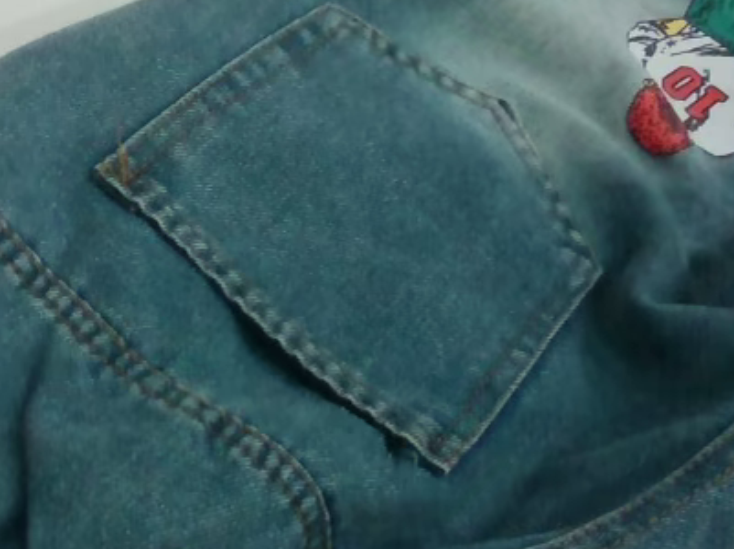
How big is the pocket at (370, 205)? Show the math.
Physical size ~ 12.3 cm
Endpoints: (223, 69), (537, 358)
Size in the image = sqrt((537 - 223)**2 + (358 - 69)**2) = 427 px
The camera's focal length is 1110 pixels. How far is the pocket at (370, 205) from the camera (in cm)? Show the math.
Depth = focal length * physical size / size in the image = 1110 * 12.3 / 427 = 32.0 cm
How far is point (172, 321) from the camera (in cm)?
28.4
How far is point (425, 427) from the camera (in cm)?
29.3
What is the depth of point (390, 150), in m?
0.338
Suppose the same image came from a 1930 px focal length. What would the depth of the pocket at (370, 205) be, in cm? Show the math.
Depth = focal length * physical size / size in the image = 1930 * 12.3 / 427 = 55.6 cm
